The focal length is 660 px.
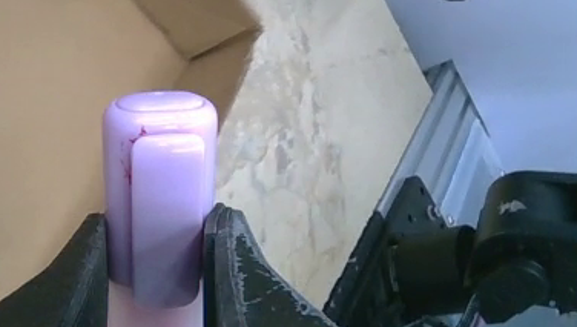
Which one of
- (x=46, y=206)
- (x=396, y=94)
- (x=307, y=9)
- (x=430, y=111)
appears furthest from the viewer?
(x=430, y=111)

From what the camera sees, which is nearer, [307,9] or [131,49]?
[131,49]

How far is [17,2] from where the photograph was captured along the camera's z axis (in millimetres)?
317

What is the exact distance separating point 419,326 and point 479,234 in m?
0.103

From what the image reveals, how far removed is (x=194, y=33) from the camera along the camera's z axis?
1.275 feet

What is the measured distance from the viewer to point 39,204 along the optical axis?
0.303m

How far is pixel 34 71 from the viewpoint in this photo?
12.44 inches

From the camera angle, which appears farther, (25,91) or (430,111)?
(430,111)

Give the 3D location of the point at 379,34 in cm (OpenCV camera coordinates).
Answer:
(8.6, -12.5, 64.5)

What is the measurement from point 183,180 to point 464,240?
0.391 m

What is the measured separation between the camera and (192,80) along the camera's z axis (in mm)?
386

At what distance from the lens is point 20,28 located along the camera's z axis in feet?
1.031

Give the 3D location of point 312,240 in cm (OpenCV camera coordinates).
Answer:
(1.5, 5.3, 47.4)

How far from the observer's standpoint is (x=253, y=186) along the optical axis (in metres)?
0.438

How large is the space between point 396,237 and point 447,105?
0.232m

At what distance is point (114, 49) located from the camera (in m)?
0.361

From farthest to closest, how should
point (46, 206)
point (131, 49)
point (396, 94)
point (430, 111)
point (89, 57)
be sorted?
point (430, 111)
point (396, 94)
point (131, 49)
point (89, 57)
point (46, 206)

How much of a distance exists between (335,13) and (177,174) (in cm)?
47.9

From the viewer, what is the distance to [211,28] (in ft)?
1.257

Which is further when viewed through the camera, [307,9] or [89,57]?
[307,9]

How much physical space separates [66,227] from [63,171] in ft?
0.092

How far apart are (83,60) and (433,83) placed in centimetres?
47.1

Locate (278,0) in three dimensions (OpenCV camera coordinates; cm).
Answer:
(-0.9, -12.8, 51.5)
